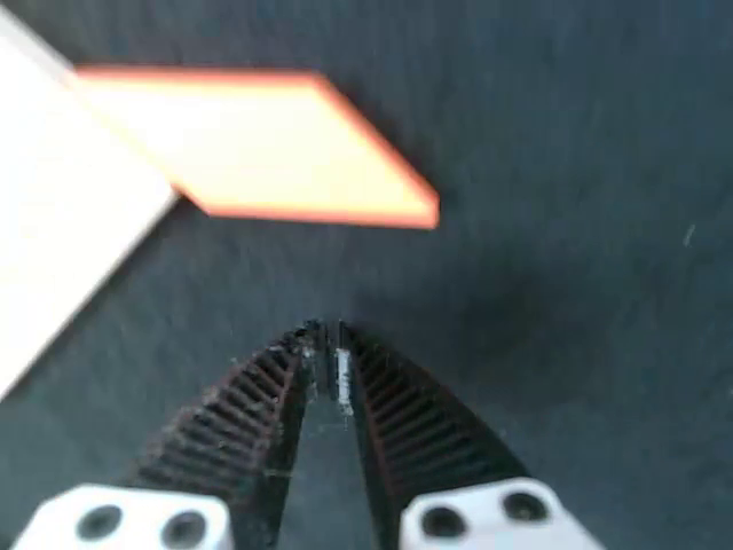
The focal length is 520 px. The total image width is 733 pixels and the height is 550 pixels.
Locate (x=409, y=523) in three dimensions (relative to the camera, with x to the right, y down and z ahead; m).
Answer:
(0.007, 0.036, 0.073)

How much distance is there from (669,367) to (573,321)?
2.8 cm

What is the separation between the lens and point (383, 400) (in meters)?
0.10

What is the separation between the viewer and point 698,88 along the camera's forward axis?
94mm

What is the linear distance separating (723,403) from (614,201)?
68mm

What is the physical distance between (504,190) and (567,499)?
0.11m

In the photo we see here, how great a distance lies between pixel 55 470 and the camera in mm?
189

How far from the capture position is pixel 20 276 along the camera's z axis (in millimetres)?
137

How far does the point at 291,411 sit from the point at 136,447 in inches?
3.78

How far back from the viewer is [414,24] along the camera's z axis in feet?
0.31

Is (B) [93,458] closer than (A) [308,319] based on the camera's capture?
No

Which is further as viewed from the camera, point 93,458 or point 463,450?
point 93,458

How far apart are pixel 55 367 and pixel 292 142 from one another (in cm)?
10.8

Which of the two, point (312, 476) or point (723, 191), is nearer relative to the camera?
point (723, 191)

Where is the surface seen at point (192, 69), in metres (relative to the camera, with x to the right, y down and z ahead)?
(-0.033, -0.039, 0.104)

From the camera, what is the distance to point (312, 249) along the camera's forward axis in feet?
0.40

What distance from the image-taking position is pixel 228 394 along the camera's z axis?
102 millimetres

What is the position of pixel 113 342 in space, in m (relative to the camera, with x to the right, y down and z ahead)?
(-0.070, 0.021, 0.148)

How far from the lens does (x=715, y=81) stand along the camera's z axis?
0.09 meters

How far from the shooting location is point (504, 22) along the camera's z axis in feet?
0.30

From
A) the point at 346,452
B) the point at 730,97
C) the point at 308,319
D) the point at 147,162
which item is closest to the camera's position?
the point at 730,97

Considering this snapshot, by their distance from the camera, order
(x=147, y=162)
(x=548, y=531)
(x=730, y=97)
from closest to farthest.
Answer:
(x=548, y=531) < (x=730, y=97) < (x=147, y=162)

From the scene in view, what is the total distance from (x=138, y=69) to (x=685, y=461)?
0.559 feet
